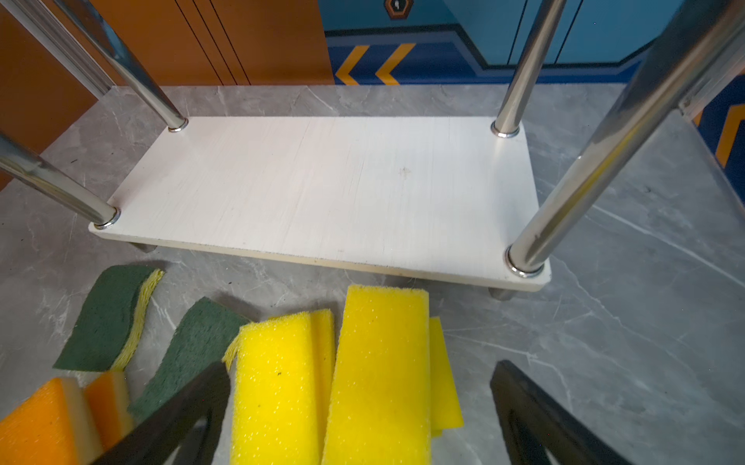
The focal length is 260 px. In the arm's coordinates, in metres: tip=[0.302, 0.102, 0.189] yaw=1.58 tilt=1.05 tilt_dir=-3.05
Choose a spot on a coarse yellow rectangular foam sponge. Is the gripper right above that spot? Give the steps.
Coarse yellow rectangular foam sponge: pixel (378, 425)
Where the gripper would land: (382, 388)
Gap right in the image ≈ -0.003 m
Gap up in the image ≈ -0.019 m
Image right, in the arm's axes = (cos(yaw), sin(yaw)) = (cos(1.58), sin(1.58)) = (-0.009, 1.000)
Image up, in the arm's axes = (-sin(yaw), cos(yaw)) = (-1.000, -0.009)
Move = gap right * image right + gap up * image up = -0.003 * (-0.009, 1.000) + (-0.019) * (-1.000, -0.009) = (0.019, -0.003) m
Goal = tip + move = (0.302, 0.102) + (0.019, -0.003) = (0.321, 0.099) m
Length of the move = sqrt(0.019^2 + (-0.003)^2) = 0.019 m
Lined up (within 0.02 m)? 0.019 < 0.02, so yes
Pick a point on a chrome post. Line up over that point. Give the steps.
Chrome post: pixel (122, 57)
Where the gripper would land: (382, 388)
Gap right in the image ≈ -0.288 m
Gap up in the image ≈ 0.322 m
Image right, in the arm's axes = (cos(yaw), sin(yaw)) = (cos(1.58), sin(1.58)) = (-0.009, 1.000)
Image up, in the arm's axes = (-sin(yaw), cos(yaw)) = (-1.000, -0.009)
Move = gap right * image right + gap up * image up = -0.288 * (-0.009, 1.000) + 0.322 * (-1.000, -0.009) = (-0.319, -0.291) m
Goal = tip + move = (0.302, 0.102) + (-0.319, -0.291) = (-0.017, -0.189) m
Length of the move = sqrt((-0.319)^2 + (-0.291)^2) = 0.432 m
Lined up to begin with (within 0.02 m)? 0.432 >= 0.02, so no
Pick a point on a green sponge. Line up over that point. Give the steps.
Green sponge: pixel (99, 347)
Where the gripper would land: (382, 388)
Gap right in the image ≈ -0.304 m
Gap up in the image ≈ 0.042 m
Image right, in the arm's axes = (cos(yaw), sin(yaw)) = (cos(1.58), sin(1.58)) = (-0.009, 1.000)
Image up, in the arm's axes = (-sin(yaw), cos(yaw)) = (-1.000, -0.009)
Move = gap right * image right + gap up * image up = -0.304 * (-0.009, 1.000) + 0.042 * (-1.000, -0.009) = (-0.039, -0.304) m
Goal = tip + move = (0.302, 0.102) + (-0.039, -0.304) = (0.263, -0.202) m
Length of the move = sqrt((-0.039)^2 + (-0.304)^2) = 0.306 m
Lined up to begin with (within 0.02 m)? 0.306 >= 0.02, so no
